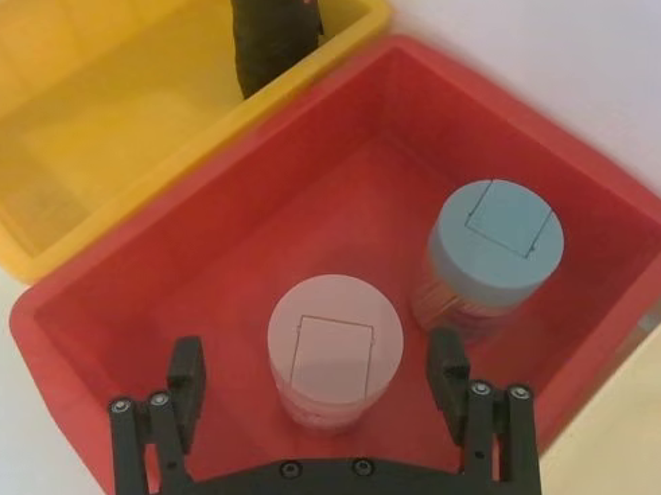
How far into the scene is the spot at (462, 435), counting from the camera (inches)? About 5.7in from the camera.
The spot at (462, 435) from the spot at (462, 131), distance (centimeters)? About 18.2cm.
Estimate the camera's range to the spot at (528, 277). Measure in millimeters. Depth: 205mm.
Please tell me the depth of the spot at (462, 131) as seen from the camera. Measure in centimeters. Roughly 28.4cm.
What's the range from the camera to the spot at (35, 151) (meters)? Around 0.322m.
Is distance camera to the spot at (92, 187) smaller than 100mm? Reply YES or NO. NO
